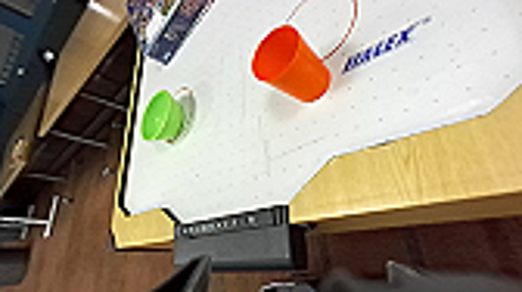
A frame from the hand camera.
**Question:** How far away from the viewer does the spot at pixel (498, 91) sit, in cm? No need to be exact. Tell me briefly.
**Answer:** The distance between the lens and the spot at pixel (498, 91) is 23cm.

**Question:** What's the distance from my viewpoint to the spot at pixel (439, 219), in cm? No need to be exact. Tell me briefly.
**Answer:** The estimated depth of the spot at pixel (439, 219) from the camera is 26cm.

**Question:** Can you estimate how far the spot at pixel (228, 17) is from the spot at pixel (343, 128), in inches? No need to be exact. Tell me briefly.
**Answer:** Going straight from the spot at pixel (343, 128) to the spot at pixel (228, 17) covers 15in.

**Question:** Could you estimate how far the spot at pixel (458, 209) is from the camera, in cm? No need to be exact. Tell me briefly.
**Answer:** The estimated depth of the spot at pixel (458, 209) from the camera is 24cm.

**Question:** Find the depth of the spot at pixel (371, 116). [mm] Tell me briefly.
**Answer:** In this image, the depth of the spot at pixel (371, 116) is roughly 304mm.

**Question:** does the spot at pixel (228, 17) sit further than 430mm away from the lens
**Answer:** yes

